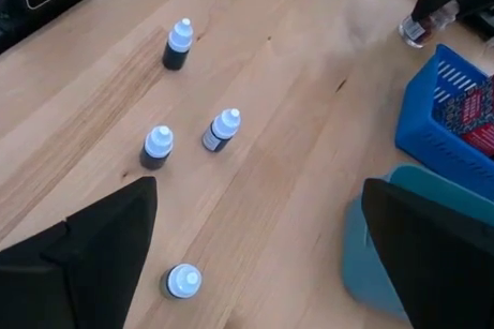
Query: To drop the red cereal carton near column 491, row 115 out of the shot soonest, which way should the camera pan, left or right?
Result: Left.
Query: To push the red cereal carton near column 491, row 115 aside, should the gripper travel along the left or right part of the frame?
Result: Right.
